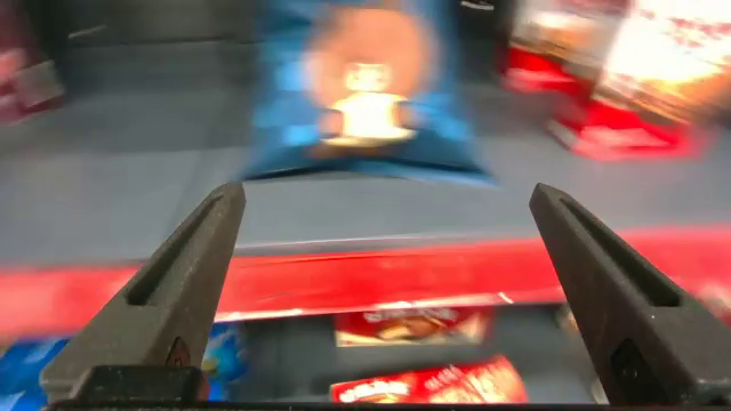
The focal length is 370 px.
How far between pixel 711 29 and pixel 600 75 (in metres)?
0.072

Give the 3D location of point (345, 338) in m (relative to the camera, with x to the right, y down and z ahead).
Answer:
(-0.032, 0.219, 0.618)

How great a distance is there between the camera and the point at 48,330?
0.241 meters

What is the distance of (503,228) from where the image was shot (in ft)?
0.865

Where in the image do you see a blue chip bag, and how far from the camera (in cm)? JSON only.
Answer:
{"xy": [360, 91], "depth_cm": 25.8}

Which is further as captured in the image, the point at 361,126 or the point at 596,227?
the point at 361,126

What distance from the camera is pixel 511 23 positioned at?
42.9 centimetres

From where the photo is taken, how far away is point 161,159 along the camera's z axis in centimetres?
33.0

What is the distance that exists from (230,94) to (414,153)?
26.9cm

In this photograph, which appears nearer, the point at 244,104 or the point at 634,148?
the point at 634,148

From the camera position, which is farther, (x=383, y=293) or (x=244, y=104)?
(x=244, y=104)

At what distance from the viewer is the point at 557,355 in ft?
2.022

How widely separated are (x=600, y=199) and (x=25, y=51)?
55.8 cm

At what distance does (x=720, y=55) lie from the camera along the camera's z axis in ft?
0.910

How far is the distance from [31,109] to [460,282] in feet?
1.529

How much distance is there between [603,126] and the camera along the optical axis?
0.308m

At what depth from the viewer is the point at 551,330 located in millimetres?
649

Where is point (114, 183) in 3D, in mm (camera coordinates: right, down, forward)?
(-205, -19, 302)
